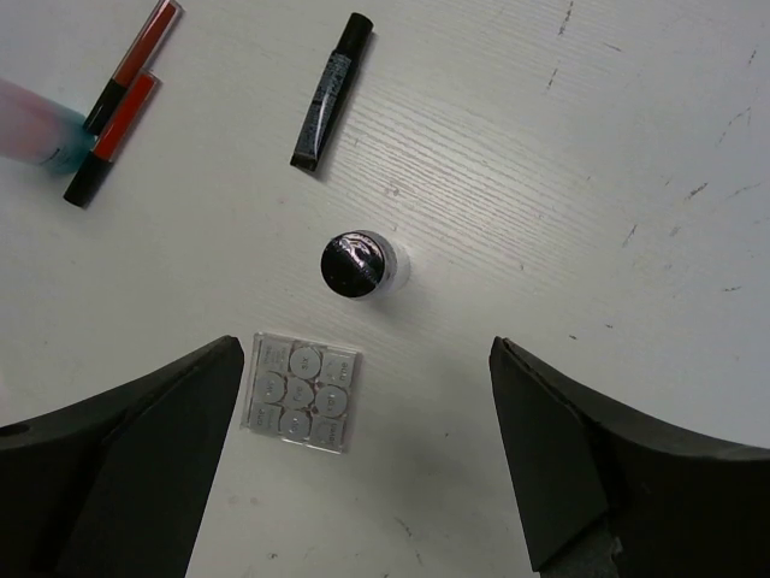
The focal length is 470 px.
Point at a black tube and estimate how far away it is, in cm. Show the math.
Pixel: (343, 63)
Edges: (317, 86), (345, 97)
Size in pixels = √((345 - 317)² + (97 - 86)²) = 30 px
Physical size ≈ 1.8 cm
Depth = focal length · physical size / size in pixels = 470 · 1.8 / 30 = 28.2 cm
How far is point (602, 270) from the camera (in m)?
0.280
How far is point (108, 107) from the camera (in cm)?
31.6
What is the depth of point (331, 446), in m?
0.299
